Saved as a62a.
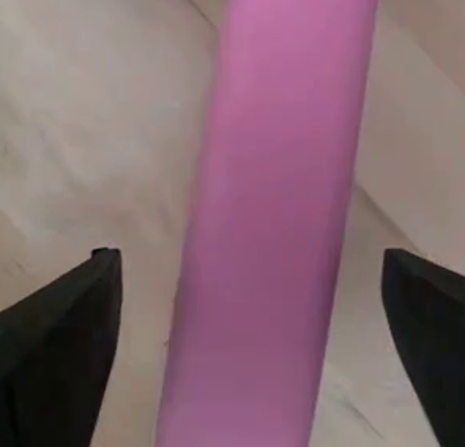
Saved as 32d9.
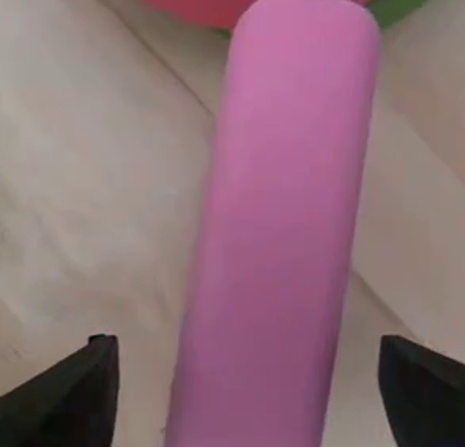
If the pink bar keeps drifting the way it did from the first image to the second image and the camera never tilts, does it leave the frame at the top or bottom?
bottom
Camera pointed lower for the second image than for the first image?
no
